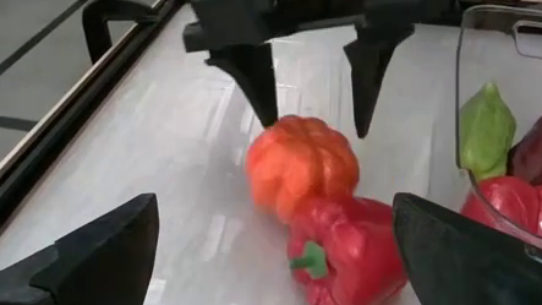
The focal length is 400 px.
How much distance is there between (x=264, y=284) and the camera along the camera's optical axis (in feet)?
0.856

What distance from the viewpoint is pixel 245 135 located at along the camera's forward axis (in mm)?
370

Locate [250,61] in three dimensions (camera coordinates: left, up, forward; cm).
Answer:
(1.6, 6.8, 29.5)

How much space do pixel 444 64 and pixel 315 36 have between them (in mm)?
160

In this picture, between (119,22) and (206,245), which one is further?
(119,22)

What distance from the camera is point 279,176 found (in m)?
0.270

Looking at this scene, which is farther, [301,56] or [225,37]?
[301,56]

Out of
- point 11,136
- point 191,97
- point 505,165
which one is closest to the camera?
point 505,165

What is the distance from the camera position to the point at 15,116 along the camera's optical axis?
1619 mm

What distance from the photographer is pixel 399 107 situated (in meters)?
0.415

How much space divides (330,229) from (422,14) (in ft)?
0.423

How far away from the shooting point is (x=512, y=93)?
44.4 cm

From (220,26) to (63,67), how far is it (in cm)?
199.6

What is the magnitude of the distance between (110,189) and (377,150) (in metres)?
0.233

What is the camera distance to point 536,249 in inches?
3.01

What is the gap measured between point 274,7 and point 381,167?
0.183 m

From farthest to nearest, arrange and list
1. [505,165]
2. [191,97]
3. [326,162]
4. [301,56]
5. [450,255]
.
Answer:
[301,56]
[191,97]
[505,165]
[326,162]
[450,255]

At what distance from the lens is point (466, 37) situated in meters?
0.538

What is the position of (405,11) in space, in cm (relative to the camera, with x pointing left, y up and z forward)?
(-7.3, 7.6, 21.9)

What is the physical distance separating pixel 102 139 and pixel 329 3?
0.765ft

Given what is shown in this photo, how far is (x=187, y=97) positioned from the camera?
411 mm

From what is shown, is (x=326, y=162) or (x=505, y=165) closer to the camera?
(x=326, y=162)

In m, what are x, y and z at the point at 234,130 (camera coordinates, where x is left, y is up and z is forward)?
(0.036, 0.021, 0.376)
